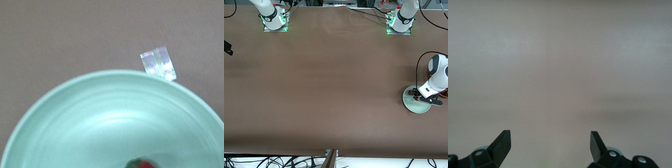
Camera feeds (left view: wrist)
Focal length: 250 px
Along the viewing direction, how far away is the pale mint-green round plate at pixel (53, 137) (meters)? 0.224 m
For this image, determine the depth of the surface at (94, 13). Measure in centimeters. 23.4 cm
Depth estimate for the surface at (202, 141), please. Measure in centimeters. 19.8 cm
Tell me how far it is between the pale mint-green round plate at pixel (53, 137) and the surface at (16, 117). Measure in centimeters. 4.3 cm
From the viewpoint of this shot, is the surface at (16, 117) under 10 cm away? No
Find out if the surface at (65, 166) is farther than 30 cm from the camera No
